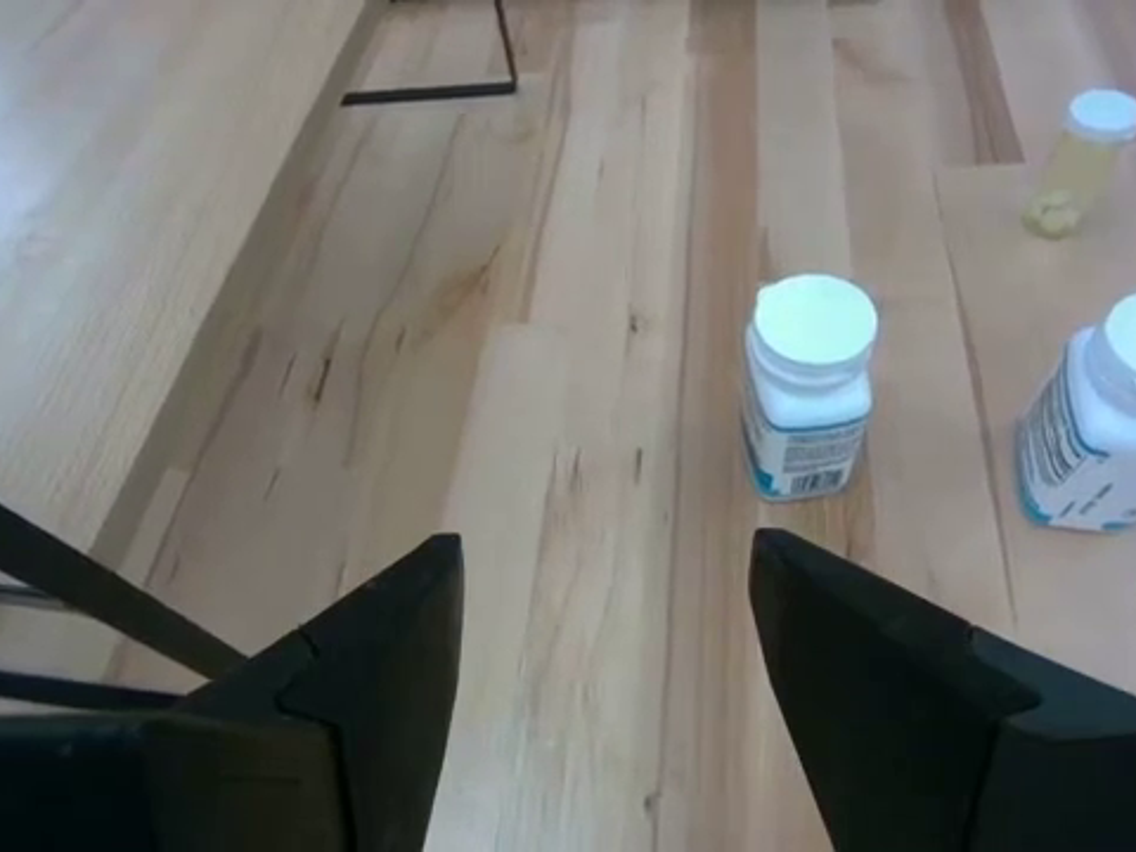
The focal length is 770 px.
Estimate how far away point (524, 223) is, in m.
0.42
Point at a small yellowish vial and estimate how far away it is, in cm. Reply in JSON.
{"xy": [1085, 157], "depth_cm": 31.9}
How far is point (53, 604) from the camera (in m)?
0.17
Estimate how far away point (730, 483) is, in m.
0.32
